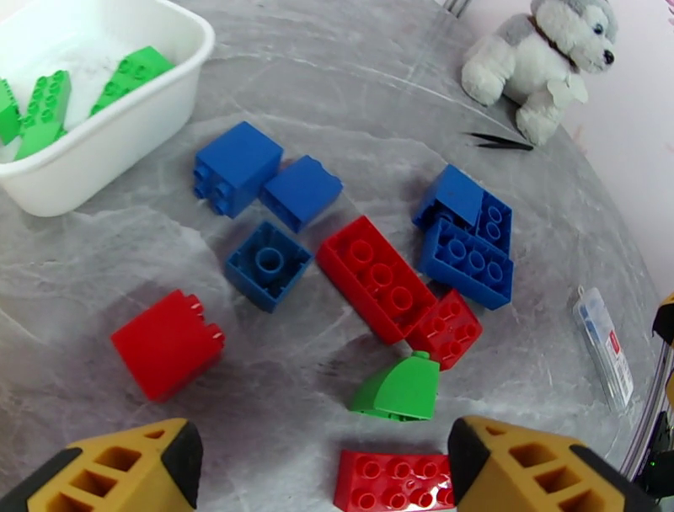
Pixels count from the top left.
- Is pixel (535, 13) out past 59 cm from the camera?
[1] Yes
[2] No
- [2]
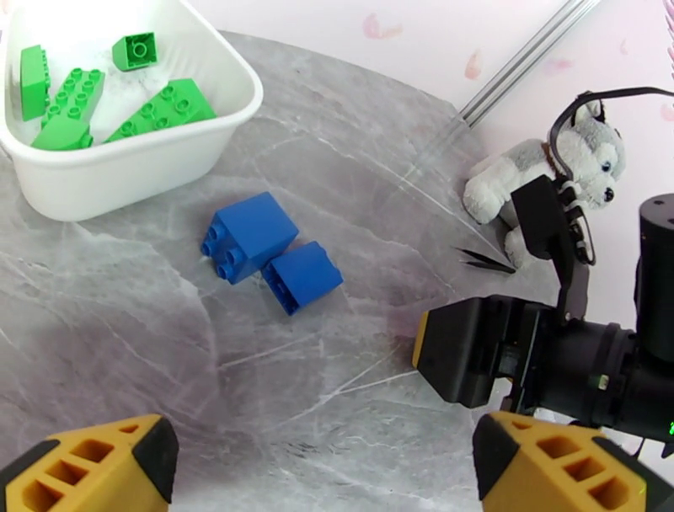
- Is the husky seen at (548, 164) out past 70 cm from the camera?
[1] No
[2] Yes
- [1]
